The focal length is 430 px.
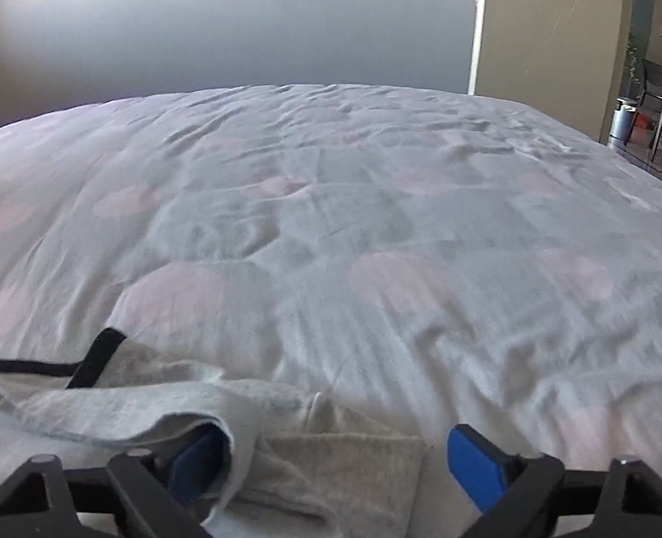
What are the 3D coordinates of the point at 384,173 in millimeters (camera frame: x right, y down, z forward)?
(58, -104, 471)

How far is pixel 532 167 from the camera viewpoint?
539 millimetres

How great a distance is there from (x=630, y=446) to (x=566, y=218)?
0.281m

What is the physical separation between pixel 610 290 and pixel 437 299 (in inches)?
6.15

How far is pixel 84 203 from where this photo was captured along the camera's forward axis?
0.413 meters

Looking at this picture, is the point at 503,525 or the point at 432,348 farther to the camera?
the point at 432,348

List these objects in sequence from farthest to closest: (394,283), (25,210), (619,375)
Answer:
(25,210) → (394,283) → (619,375)

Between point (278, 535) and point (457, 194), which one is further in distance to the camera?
point (457, 194)

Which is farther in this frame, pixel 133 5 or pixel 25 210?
pixel 133 5

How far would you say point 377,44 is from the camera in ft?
5.390

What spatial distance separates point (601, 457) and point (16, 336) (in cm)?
36.0

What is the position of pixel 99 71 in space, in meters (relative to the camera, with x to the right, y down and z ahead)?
(-0.978, -0.875, 1.574)

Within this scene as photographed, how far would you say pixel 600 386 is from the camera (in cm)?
22.0

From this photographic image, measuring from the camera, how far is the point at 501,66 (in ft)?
5.343

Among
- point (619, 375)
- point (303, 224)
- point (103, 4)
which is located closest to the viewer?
point (619, 375)

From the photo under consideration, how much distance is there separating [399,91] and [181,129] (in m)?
0.576

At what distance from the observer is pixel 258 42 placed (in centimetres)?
161.3

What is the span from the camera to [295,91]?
3.106ft

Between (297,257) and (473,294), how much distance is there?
12.8 cm

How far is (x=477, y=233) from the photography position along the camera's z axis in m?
0.366

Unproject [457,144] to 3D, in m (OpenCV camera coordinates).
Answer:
(0.174, -0.177, 0.584)

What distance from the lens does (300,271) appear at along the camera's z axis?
1.008 ft

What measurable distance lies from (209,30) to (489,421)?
1817mm
